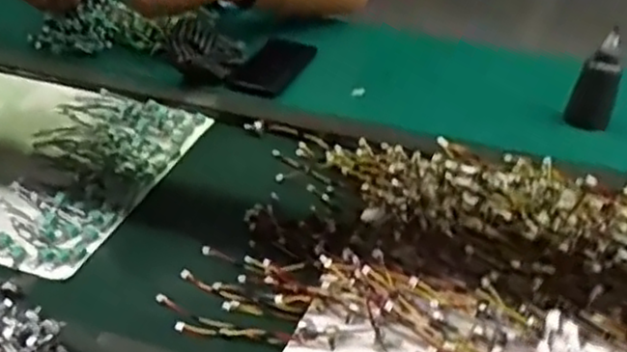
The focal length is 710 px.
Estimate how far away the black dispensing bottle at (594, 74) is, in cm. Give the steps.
Edge pixels: (616, 27), (582, 130)
True size: about 13.8 cm
Size in pixels = sqrt((616 - 582)^2 + (130 - 27)^2) = 108 px
Depth = focal length * true size / size in pixels = 710 * 13.8 / 108 = 90.7 cm
